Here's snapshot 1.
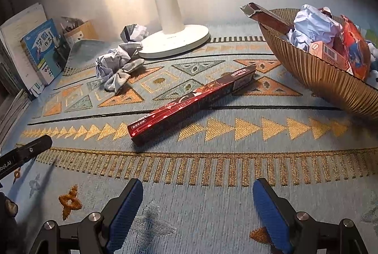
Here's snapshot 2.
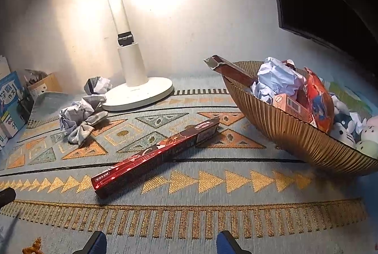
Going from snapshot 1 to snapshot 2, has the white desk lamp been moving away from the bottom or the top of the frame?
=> the top
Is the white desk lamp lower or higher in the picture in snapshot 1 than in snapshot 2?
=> higher
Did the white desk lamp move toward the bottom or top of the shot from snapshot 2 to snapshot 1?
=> top
